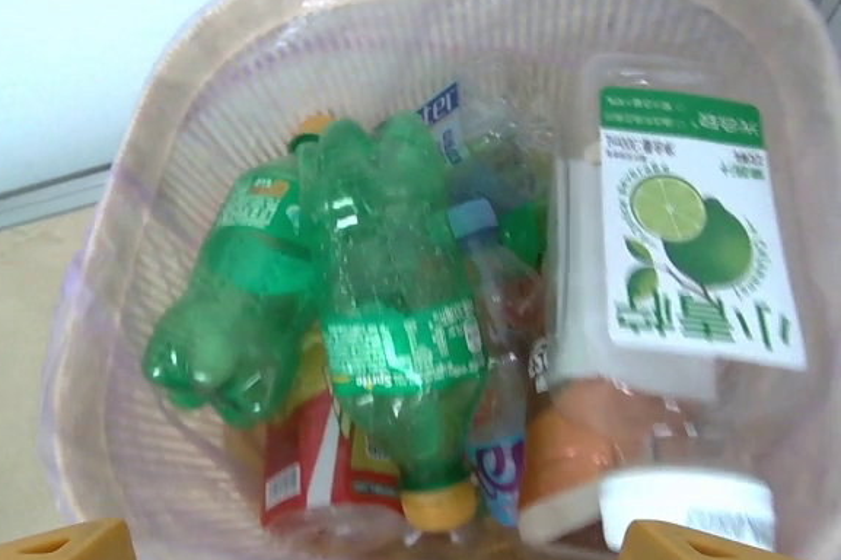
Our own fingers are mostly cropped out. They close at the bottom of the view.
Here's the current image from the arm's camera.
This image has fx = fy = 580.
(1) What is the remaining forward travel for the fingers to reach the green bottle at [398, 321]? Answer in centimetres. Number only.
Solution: 11.7
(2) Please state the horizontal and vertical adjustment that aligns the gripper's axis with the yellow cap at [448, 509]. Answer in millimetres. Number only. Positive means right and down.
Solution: [28, 86]
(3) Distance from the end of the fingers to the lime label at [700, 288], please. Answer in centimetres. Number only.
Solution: 11.9
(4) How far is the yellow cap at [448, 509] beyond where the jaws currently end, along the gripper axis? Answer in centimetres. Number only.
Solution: 10.0
